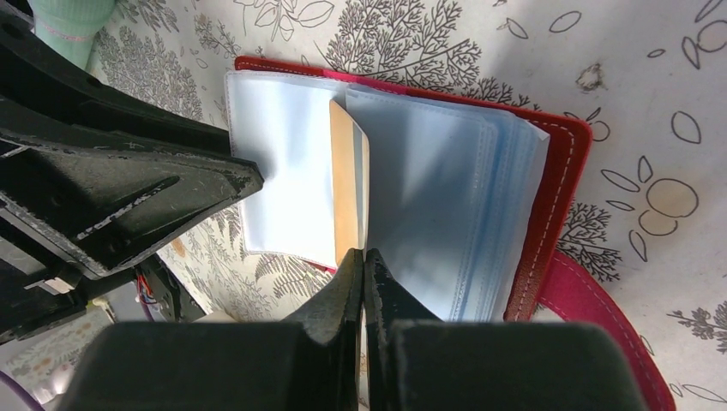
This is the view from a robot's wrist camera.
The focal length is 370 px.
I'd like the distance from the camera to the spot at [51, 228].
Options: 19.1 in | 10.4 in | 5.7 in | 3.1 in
5.7 in
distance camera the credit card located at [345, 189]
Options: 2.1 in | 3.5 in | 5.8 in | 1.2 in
5.8 in
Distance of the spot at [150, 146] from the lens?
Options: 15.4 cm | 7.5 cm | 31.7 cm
15.4 cm
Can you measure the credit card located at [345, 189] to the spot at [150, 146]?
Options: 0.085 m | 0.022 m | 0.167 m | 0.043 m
0.085 m
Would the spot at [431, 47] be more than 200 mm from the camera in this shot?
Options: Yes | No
No
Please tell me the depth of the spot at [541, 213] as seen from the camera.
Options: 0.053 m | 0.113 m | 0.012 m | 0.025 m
0.113 m
